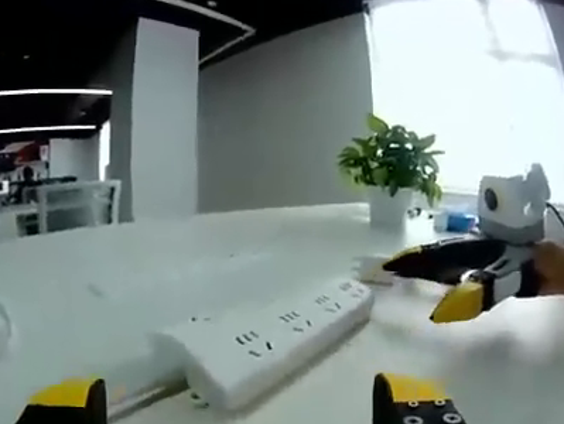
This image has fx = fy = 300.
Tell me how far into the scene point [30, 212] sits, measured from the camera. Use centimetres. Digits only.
164
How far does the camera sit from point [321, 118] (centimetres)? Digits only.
257
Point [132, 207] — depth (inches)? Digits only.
103
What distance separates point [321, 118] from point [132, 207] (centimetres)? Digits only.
195
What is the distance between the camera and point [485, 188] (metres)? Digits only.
0.26
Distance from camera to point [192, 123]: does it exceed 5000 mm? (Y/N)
N
